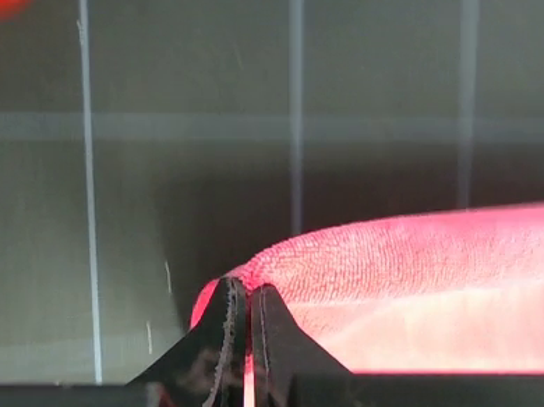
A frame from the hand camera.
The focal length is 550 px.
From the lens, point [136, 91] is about 25 centimeters away.
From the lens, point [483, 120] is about 33 centimeters away.
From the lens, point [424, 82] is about 31 centimeters away.
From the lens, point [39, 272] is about 24 centimeters away.
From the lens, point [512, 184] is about 34 centimeters away.
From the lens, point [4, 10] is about 23 centimeters away.
